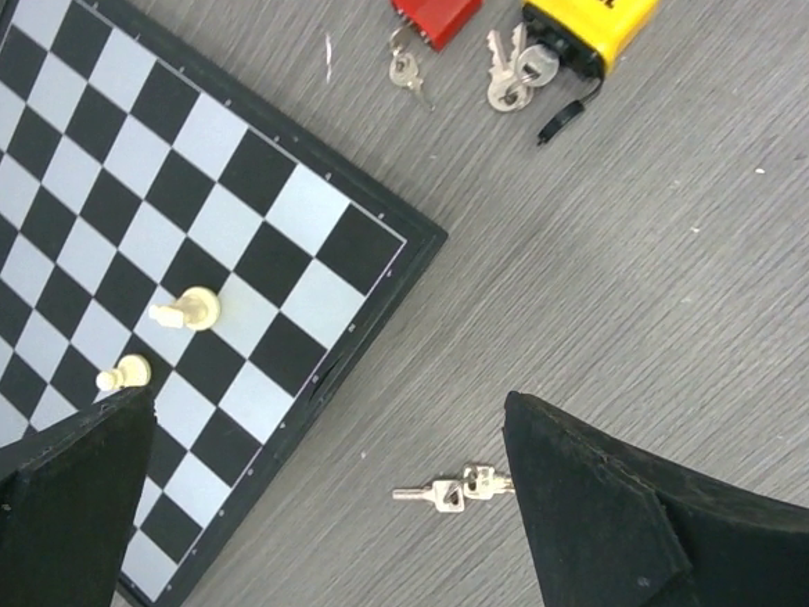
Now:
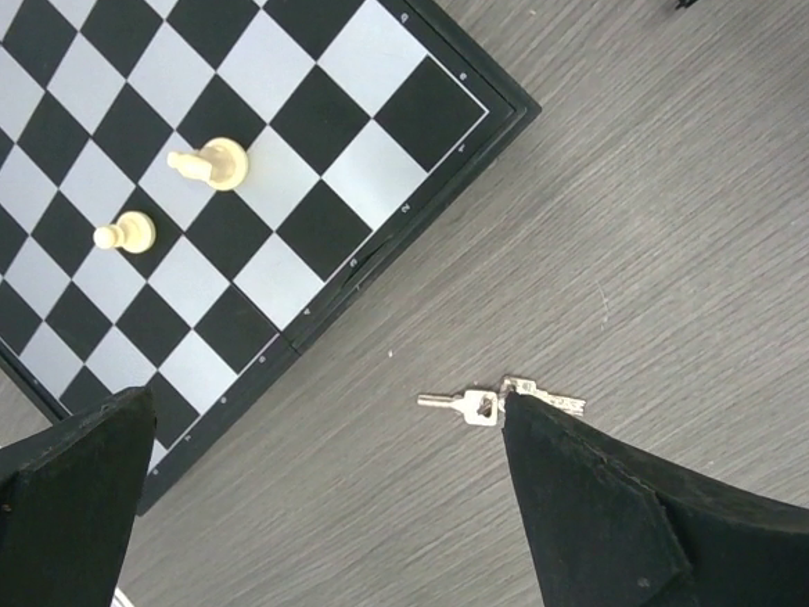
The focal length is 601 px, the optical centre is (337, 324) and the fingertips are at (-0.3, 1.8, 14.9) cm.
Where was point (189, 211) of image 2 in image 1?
[176, 350]
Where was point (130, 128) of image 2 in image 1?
[123, 286]
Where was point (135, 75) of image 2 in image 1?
[123, 244]
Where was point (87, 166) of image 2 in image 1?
[92, 321]
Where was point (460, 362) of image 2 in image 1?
[425, 456]
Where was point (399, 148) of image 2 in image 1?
[339, 279]
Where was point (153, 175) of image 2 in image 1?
[144, 323]
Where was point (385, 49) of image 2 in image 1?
[317, 202]
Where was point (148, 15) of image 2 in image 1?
[130, 198]
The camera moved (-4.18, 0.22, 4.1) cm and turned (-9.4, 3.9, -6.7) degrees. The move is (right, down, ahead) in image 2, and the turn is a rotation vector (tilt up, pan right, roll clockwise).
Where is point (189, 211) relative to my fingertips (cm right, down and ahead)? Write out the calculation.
Same point in image 1: (176, 350)
Lens distortion: small
With the camera's turn undone = (176, 350) rotated by (9.4, -3.9, 6.7) degrees = (133, 229)
Shift in x = 133 - 189 = -56 px
Pixels from centre = 133 - 337 = -204 px
Depth = (focal length * move right - pixels from centre * move ahead) / shift = (601 * (-4.18) - (-204) * 4.1) / (-56) = (-2512.18 - (-836.4)) / (-56) = -1675.78 / (-56) = 29.9 cm
Right of the camera = (x - centre x) * depth / focal length = (189 - 337) * 29.9 / 601 = -7.4 cm
Down from the camera = (y - centre y) * depth / focal length = (211 - 324) * 29.9 / 601 = -5.6 cm
From the fingertips = (right, down, depth) - fingertips = (-7.4, -5.6, 29.9) - (-0.3, 1.8, 14.9) = (-7.1, -7.4, 15.0) cm
Between the fingers? no
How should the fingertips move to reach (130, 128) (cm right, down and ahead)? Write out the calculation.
Same point in image 1: (123, 286)
Lens distortion: small
With the camera's turn undone = (123, 286) rotated by (9.4, -3.9, 6.7) degrees = (81, 154)
Shift in x = 81 - 130 = -49 px
Pixels from centre = 81 - 337 = -256 px
Depth = (focal length * move right - pixels from centre * move ahead) / shift = (601 * (-4.18) - (-256) * 4.1) / (-49) = (-2512.18 - (-1049.6)) / (-49) = -1462.58 / (-49) = 29.8 cm
Right of the camera = (x - centre x) * depth / focal length = (130 - 337) * 29.8 / 601 = -10.3 cm
Down from the camera = (y - centre y) * depth / focal length = (128 - 324) * 29.8 / 601 = -9.7 cm
From the fingertips = (right, down, depth) - fingertips = (-10.3, -9.7, 29.8) - (-0.3, 1.8, 14.9) = (-10.0, -11.5, 14.9) cm
Between the fingers? no
